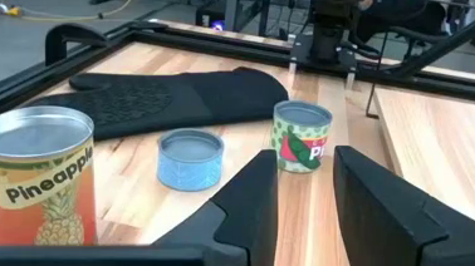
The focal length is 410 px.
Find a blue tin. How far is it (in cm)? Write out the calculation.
Pixel: (191, 147)
Opposite edges: (159, 159), (222, 161)
Size in pixels = √((222 − 159)² + (161 − 159)²) = 63 px
Physical size ≈ 5.9 cm
Distance = focal length × physical size / size in pixels = 410 × 5.9 / 63 = 38.4 cm
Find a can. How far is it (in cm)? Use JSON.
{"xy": [34, 139], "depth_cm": 25.5}
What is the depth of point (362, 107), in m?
0.64
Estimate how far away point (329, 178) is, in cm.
44.0
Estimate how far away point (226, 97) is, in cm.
55.9
